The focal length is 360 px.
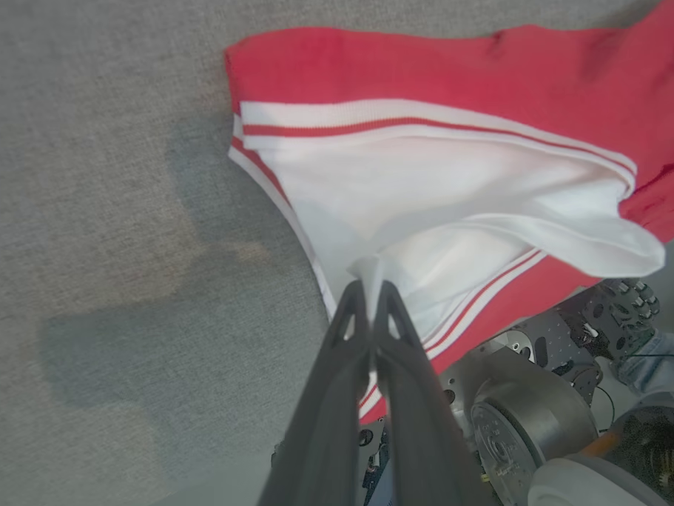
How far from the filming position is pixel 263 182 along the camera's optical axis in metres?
0.149

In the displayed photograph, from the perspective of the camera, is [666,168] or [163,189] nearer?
[163,189]

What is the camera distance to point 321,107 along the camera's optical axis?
0.448ft

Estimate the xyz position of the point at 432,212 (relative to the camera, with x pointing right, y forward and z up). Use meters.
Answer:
(0.042, 0.159, 0.018)

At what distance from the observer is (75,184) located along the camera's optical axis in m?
0.141

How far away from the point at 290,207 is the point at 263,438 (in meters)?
0.142

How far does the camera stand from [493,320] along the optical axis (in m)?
0.205

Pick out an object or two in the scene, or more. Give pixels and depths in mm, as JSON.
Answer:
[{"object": "white sleeve", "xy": [453, 203], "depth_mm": 161}]

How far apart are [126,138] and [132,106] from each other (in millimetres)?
12

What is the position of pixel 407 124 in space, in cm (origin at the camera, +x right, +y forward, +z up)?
(2.8, 14.3, 5.1)

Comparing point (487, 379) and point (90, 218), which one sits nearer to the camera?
point (90, 218)

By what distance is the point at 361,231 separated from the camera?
6.14 inches

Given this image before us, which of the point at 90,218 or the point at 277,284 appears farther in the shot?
the point at 277,284

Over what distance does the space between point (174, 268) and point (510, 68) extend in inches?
6.69

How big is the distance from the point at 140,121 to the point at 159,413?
13.4cm

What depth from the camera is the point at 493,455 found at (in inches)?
17.87

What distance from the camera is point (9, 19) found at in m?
0.123

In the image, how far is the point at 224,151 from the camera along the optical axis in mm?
150
